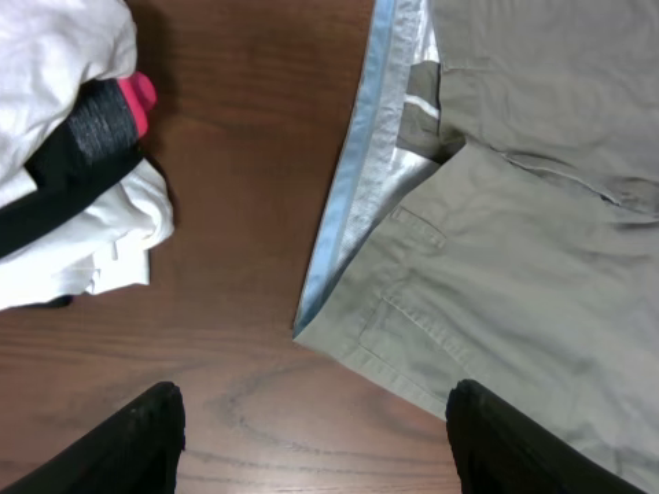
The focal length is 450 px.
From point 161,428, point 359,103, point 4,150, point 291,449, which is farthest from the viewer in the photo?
point 359,103

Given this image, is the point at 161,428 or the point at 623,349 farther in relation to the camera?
the point at 623,349

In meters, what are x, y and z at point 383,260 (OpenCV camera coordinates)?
(0.044, 0.011, 0.365)

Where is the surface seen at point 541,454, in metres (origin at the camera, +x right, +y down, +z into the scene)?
(0.030, 0.029, 0.063)

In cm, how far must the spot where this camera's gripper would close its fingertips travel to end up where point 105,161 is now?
25.0

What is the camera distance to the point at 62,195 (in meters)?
0.268

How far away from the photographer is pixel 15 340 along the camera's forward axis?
31.7 centimetres

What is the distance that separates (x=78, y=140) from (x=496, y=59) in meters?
0.349

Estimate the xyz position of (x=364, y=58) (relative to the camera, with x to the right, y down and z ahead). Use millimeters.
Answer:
(30, -163, 386)

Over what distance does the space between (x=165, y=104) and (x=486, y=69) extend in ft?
0.921

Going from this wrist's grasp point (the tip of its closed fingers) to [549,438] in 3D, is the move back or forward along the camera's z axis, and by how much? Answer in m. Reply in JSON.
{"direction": "back", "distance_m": 0.027}

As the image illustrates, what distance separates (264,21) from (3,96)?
8.81 inches

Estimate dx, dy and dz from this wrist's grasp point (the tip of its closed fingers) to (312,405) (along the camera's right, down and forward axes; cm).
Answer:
(-1.0, 8.9, 25.0)

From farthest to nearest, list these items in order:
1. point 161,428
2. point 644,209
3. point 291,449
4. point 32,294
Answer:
point 644,209, point 291,449, point 32,294, point 161,428

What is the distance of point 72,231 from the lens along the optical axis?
282mm

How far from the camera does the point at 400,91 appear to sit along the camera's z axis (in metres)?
0.386

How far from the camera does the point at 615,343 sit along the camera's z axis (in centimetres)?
38.6

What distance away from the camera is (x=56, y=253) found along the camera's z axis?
0.909 feet

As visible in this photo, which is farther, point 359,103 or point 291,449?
point 359,103

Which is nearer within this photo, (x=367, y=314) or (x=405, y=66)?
(x=367, y=314)

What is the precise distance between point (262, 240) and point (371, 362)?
0.423 ft

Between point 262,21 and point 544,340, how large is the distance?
36.0 cm

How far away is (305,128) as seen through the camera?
1.215 ft

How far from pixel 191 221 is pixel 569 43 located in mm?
380

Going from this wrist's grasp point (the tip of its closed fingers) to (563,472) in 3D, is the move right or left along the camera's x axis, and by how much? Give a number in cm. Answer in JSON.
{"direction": "right", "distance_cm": 3.4}

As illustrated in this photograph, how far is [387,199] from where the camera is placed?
37.4 centimetres

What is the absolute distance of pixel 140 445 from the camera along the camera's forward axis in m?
0.073
